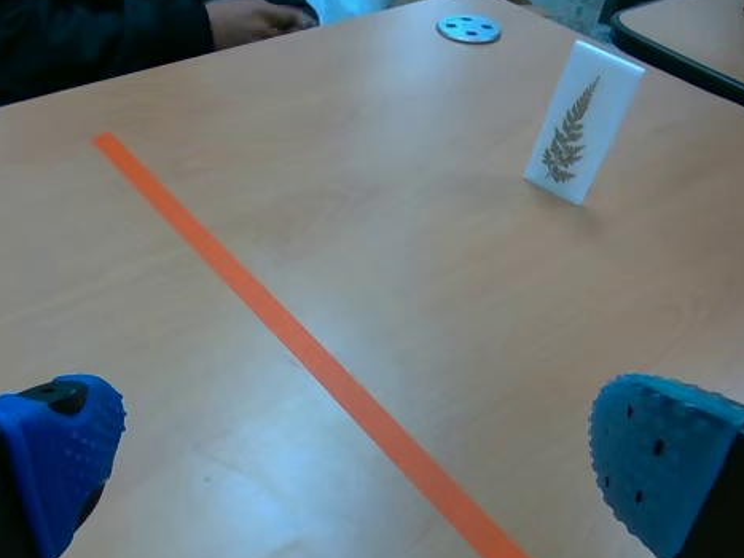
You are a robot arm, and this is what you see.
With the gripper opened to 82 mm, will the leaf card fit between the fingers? yes
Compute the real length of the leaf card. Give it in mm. 115 mm
